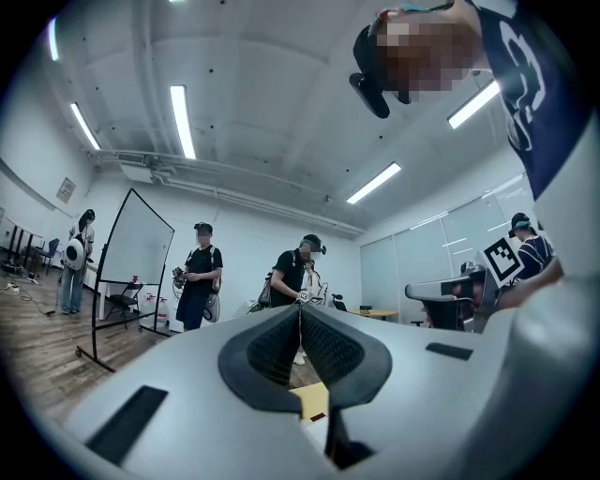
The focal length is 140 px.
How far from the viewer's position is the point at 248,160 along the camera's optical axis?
3183 mm

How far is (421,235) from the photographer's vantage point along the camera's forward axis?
8.214 feet

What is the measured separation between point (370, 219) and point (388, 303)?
2383 millimetres

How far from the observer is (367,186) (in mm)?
2399

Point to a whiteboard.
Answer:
[130, 252]

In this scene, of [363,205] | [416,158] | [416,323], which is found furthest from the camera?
[363,205]

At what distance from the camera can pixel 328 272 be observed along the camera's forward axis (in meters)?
3.694

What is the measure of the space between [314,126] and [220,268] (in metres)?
2.924

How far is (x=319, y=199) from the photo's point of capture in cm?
412.9

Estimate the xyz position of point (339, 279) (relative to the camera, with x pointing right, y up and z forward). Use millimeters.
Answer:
(1092, -1153, 3733)

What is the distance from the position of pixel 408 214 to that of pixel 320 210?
2.402m

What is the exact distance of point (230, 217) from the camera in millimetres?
3222

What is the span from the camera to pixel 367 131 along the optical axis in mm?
2263

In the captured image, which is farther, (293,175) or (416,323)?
(293,175)

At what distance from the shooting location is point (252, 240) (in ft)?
10.718

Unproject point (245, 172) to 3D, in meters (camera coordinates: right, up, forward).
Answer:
(-1.392, 1.653, 3.277)

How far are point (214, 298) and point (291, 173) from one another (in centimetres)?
332.2

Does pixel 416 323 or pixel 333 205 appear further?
pixel 333 205
